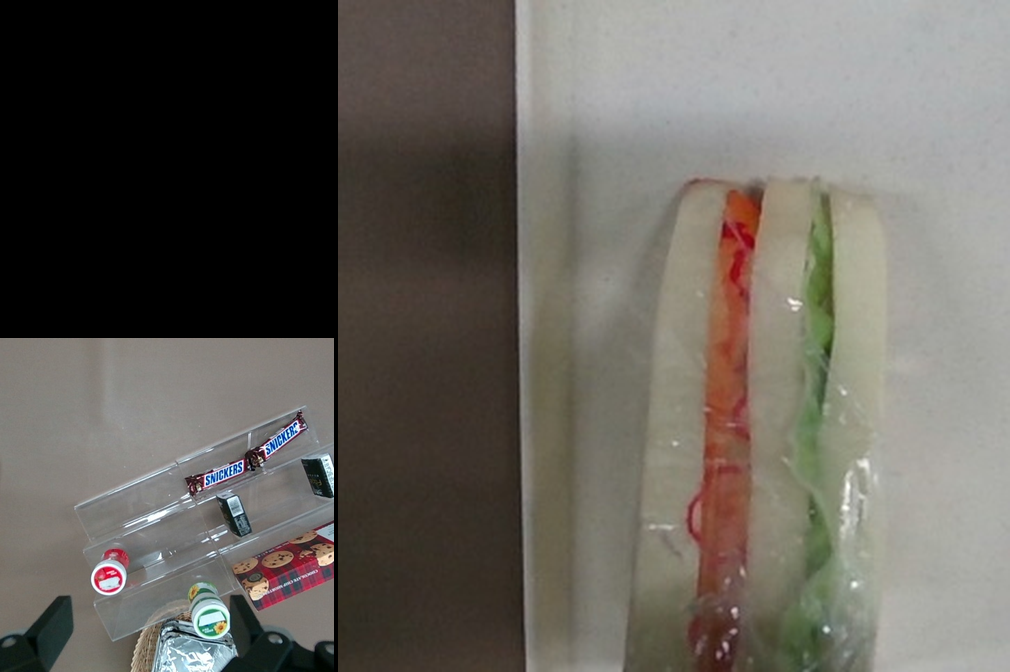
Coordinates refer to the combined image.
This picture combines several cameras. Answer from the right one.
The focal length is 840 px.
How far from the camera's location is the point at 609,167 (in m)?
0.21

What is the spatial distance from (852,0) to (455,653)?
21.9 cm

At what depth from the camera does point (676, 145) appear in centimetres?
21.0

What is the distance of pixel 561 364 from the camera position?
0.23 metres

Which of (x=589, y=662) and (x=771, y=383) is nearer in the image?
(x=771, y=383)

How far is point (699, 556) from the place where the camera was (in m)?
0.15

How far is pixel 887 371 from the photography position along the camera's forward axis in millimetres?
223

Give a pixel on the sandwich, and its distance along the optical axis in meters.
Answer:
[758,537], 0.151 meters

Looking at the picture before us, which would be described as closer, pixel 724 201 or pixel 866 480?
pixel 866 480

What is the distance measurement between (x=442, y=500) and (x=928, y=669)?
6.13 inches

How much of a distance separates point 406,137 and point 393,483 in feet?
0.32

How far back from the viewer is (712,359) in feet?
0.54

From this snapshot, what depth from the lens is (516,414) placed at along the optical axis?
23.6 cm

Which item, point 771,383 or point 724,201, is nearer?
point 771,383

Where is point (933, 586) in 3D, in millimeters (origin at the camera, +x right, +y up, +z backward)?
(77, -75, -241)

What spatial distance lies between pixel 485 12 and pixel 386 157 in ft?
0.14

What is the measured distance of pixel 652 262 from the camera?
0.22 m

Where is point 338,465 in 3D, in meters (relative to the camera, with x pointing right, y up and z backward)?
(-0.095, -0.037, -0.246)
